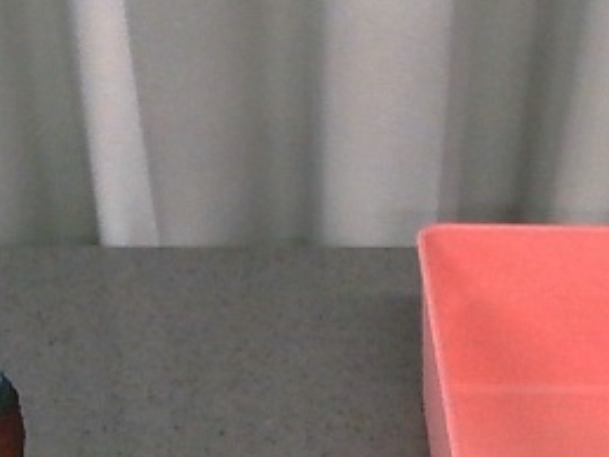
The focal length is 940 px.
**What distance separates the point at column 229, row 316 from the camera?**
approximately 60.1 centimeters

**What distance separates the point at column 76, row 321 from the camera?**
approximately 59.8 centimeters

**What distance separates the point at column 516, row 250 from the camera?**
approximately 49.8 centimeters

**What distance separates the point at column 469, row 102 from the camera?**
approximately 63.3 centimeters

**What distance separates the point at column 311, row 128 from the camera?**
approximately 65.3 centimeters

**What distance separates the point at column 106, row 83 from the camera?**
approximately 60.4 centimeters

